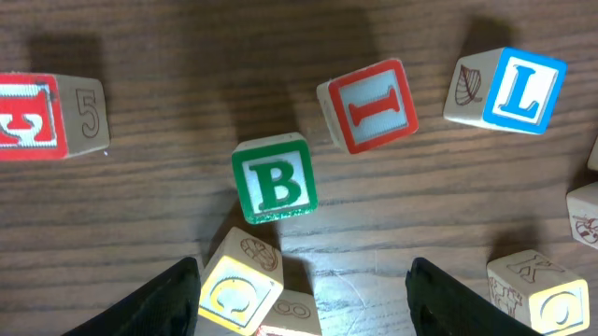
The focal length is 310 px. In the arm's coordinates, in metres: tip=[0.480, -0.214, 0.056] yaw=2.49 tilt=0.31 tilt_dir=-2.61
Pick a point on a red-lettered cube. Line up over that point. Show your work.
Red-lettered cube: at (52, 104)
Where the gripper would land: (285, 215)
Gap right in the picture ~ -0.083 m
Gap up in the picture ~ 0.053 m
Picture right, in the arm's axes = (cos(yaw), sin(yaw)) = (cos(2.49), sin(2.49)) = (-0.795, 0.606)
Picture up, in the arm's axes = (-sin(yaw), cos(yaw)) = (-0.606, -0.795)
Move = gap right * picture right + gap up * picture up = -0.083 * (-0.795, 0.606) + 0.053 * (-0.606, -0.795) = (0.034, -0.092) m
New position = tip + move = (0.480, -0.214) + (0.034, -0.092) = (0.514, -0.306) m
Length of the move = sqrt(0.034**2 + (-0.092)**2) = 0.098 m
Lined up already (within 0.02 m)? 0.098 >= 0.02, so no
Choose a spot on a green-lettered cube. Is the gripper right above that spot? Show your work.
Green-lettered cube: at (273, 171)
Where the gripper would land: (285, 215)
Gap right in the picture ~ -0.007 m
Gap up in the picture ~ 0.029 m
Picture right, in the arm's axes = (cos(yaw), sin(yaw)) = (cos(2.49), sin(2.49)) = (-0.795, 0.606)
Picture up, in the arm's axes = (-sin(yaw), cos(yaw)) = (-0.606, -0.795)
Move = gap right * picture right + gap up * picture up = -0.007 * (-0.795, 0.606) + 0.029 * (-0.606, -0.795) = (-0.012, -0.027) m
New position = tip + move = (0.480, -0.214) + (-0.012, -0.027) = (0.468, -0.241) m
Length of the move = sqrt((-0.012)**2 + (-0.027)**2) = 0.030 m
Lined up (within 0.02 m)? 0.030 >= 0.02, so no
